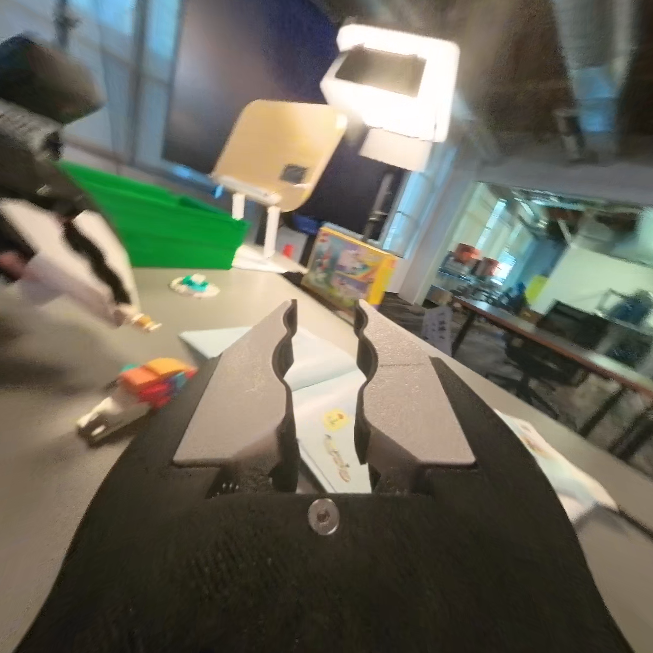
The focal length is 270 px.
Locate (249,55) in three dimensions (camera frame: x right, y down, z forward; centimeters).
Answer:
(-37.0, -130.2, 131.5)

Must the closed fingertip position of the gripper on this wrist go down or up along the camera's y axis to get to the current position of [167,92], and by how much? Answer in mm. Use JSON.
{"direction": "up", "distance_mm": 1954}

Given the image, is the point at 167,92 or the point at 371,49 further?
the point at 167,92

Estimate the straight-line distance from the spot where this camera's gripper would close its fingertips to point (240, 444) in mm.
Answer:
99

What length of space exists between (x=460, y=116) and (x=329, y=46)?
3.011 metres

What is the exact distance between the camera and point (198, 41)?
1.198 metres

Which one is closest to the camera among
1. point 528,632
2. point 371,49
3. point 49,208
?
point 528,632

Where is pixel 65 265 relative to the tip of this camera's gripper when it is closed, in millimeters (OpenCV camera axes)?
(-183, -30, 40)

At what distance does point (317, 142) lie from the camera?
577 mm

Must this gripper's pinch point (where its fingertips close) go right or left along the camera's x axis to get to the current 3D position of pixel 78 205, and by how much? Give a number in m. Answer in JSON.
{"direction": "left", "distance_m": 0.206}

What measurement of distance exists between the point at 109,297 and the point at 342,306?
0.432 meters

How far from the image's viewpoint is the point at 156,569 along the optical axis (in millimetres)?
44

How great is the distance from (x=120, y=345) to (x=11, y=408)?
0.289 ft

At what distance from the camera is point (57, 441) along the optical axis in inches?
5.94

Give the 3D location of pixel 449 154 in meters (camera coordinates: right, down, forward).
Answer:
(2.161, -3.022, 4.816)

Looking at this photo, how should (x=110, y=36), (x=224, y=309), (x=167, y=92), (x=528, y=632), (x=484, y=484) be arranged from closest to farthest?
1. (x=528, y=632)
2. (x=484, y=484)
3. (x=224, y=309)
4. (x=110, y=36)
5. (x=167, y=92)

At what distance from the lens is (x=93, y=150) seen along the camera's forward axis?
85.91 inches

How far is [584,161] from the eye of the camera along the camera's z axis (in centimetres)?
375.0

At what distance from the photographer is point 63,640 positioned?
0.040 m

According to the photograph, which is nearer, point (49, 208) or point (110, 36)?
point (49, 208)

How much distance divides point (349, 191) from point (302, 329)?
188.1 centimetres

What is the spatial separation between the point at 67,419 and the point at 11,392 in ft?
0.133

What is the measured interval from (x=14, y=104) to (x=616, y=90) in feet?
13.269

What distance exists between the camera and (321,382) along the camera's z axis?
0.297 m

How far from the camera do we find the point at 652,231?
4.387 metres

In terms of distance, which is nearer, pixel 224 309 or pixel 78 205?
pixel 78 205

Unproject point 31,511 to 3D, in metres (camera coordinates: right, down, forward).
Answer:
(-0.130, 0.082, 0.121)
